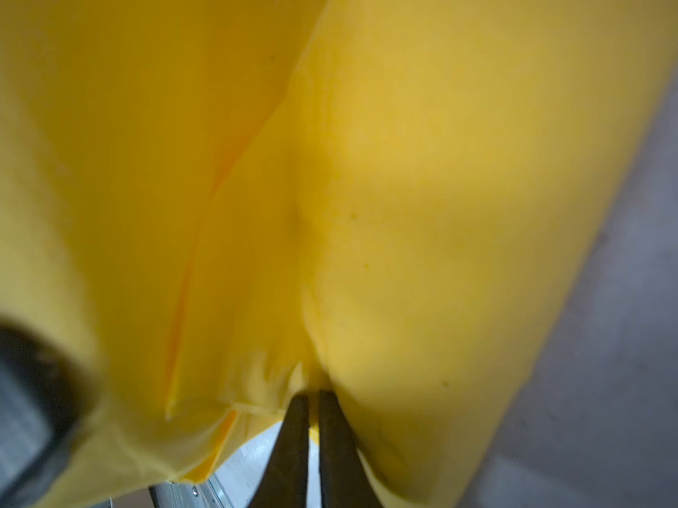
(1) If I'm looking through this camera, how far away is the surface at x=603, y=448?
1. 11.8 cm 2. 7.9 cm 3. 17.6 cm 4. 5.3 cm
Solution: 4. 5.3 cm
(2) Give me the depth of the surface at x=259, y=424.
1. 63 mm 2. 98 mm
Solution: 2. 98 mm
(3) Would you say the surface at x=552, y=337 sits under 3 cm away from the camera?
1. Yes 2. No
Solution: 2. No
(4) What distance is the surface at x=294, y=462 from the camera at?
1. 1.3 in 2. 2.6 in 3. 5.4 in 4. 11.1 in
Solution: 2. 2.6 in
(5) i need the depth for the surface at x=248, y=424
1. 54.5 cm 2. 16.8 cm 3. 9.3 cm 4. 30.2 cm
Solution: 3. 9.3 cm
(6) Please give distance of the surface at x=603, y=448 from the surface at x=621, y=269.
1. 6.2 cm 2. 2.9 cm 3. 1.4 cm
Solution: 2. 2.9 cm
